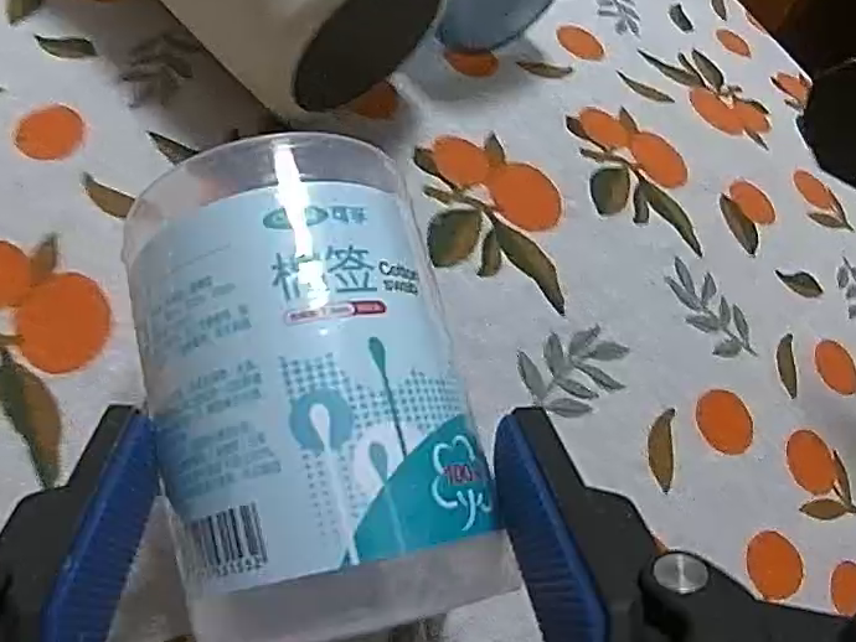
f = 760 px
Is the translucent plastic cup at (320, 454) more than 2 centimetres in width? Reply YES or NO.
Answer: YES.
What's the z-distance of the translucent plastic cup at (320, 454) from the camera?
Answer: Roughly 4.0 inches.
